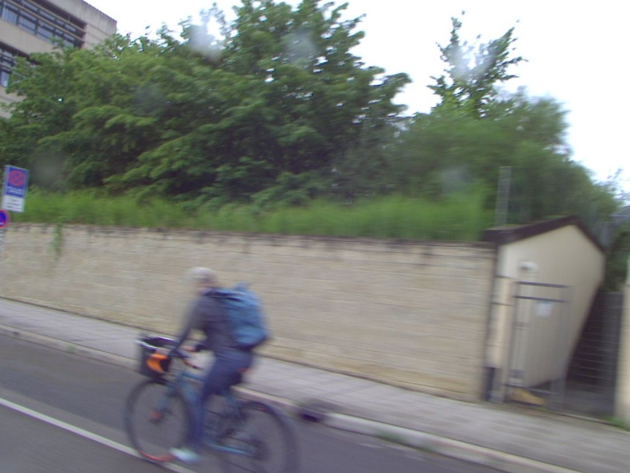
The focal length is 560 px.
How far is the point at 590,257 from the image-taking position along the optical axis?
16.8m

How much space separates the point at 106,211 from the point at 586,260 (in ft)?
44.2

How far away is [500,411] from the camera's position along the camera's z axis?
343 inches

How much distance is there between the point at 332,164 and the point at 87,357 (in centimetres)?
816

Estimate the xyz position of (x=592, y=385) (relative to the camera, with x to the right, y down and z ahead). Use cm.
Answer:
(705, 365, 1401)

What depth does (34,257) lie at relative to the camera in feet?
51.9

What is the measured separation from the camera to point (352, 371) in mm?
10321

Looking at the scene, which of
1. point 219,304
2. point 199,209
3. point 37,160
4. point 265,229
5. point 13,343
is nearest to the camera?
point 219,304

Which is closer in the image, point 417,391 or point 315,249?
point 417,391

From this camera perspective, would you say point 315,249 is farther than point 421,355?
Yes

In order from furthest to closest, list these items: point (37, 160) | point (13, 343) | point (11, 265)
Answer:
point (37, 160) → point (11, 265) → point (13, 343)

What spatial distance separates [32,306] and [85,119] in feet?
19.1

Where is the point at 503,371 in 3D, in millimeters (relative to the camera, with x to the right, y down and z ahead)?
(3299, 2270, 9711)

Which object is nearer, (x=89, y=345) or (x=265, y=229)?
(x=89, y=345)

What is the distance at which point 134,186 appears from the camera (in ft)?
61.3

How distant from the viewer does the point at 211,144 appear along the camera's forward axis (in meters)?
16.3

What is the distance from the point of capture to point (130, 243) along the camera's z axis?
1394 cm

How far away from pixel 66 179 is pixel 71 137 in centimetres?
228

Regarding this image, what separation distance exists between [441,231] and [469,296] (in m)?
1.51

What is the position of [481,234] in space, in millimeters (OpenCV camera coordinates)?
(3084, -27, 10458)

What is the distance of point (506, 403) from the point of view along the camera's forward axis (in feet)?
32.4

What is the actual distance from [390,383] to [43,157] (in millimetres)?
16689

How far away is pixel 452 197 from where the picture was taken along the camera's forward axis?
10.7 metres
